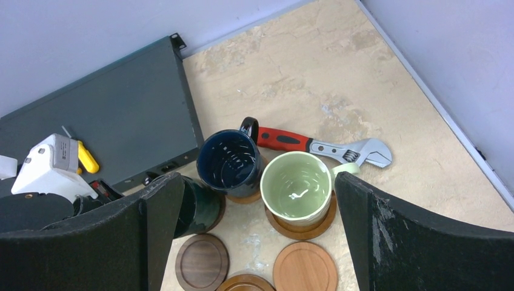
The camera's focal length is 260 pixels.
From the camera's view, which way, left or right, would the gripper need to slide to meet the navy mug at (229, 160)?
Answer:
left
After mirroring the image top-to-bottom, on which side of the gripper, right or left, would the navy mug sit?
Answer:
left
